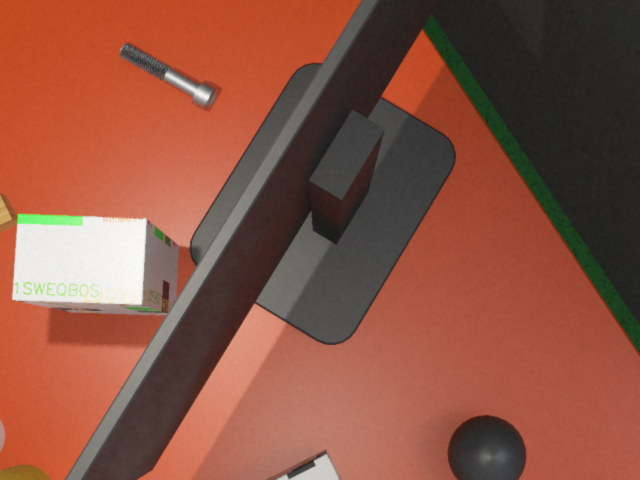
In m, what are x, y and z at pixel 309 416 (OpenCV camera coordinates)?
(-0.009, 0.157, 0.980)

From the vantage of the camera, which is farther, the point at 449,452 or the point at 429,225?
the point at 429,225

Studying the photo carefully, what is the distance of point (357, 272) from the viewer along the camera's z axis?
3.231 ft

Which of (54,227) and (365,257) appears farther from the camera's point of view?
(365,257)

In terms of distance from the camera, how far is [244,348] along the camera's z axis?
98.7cm

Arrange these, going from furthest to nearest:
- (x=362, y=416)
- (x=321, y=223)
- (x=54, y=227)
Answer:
1. (x=362, y=416)
2. (x=321, y=223)
3. (x=54, y=227)

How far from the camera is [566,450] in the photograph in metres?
0.976

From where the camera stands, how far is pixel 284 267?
0.985 meters

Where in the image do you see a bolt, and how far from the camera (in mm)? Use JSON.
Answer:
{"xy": [171, 77], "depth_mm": 995}

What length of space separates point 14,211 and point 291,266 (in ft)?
0.843

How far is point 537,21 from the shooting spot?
4.161 ft

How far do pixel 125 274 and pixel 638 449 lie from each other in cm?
48.3

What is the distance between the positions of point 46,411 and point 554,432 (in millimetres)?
451

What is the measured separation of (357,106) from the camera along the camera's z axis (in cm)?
76.1

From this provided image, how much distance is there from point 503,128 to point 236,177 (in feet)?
2.418

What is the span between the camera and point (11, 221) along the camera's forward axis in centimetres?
98.1

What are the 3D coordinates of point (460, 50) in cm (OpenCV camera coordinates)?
(20.7, -27.9, 162.7)

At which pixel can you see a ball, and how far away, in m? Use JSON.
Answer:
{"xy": [486, 450], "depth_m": 0.912}

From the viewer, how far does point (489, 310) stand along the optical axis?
991mm
